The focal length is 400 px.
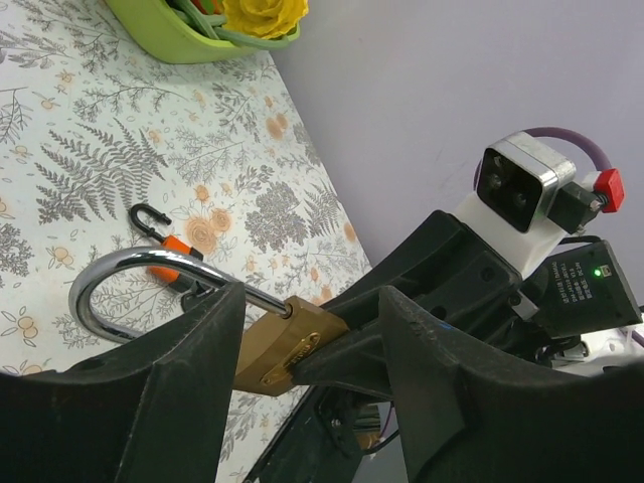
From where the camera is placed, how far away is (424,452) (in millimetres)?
88

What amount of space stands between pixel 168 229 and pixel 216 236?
6.6 cm

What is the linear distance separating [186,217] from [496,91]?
526mm

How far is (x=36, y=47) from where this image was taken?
0.358 meters

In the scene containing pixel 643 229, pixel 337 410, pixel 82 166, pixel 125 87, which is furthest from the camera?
pixel 643 229

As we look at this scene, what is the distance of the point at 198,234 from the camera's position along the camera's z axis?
1.461 ft

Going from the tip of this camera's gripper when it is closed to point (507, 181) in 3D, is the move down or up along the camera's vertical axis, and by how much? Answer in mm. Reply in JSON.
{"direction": "up", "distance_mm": 52}

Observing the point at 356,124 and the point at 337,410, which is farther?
the point at 356,124

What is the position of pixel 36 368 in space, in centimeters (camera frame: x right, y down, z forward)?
(-19.8, 8.8, 27.8)

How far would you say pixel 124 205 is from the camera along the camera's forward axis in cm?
37.9

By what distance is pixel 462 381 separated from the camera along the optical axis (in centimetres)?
6.6

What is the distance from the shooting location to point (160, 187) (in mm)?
422

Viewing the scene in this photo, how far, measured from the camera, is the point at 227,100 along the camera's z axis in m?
0.576

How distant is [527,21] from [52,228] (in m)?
0.678

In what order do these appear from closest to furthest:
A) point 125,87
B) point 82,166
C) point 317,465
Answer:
point 82,166
point 125,87
point 317,465

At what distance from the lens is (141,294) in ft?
1.193

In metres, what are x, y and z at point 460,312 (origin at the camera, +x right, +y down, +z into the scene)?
(0.074, 0.034, 0.199)

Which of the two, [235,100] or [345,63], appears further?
[345,63]

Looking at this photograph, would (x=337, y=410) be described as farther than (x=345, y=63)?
No

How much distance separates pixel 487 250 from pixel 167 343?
0.599 feet

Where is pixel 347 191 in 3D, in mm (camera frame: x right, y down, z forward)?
(67, -107, 795)

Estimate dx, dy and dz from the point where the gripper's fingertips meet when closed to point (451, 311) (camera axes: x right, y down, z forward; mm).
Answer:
(71, 16, 51)

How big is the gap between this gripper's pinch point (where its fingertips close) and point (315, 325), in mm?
40

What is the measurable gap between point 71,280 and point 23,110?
15.2 centimetres

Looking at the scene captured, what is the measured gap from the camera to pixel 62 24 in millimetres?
388

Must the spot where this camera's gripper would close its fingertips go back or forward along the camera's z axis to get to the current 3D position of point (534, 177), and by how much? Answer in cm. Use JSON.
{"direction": "forward", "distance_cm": 4.5}

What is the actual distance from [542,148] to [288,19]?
0.441 m
